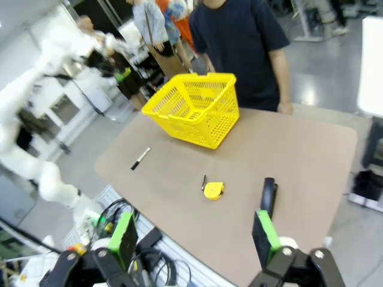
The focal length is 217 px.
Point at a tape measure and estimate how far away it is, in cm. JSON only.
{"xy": [213, 190], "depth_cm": 67.0}
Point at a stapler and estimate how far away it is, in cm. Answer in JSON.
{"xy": [268, 194], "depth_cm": 54.3}
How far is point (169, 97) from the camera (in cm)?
97.0
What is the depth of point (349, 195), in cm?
121.5
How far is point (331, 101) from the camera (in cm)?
188.4
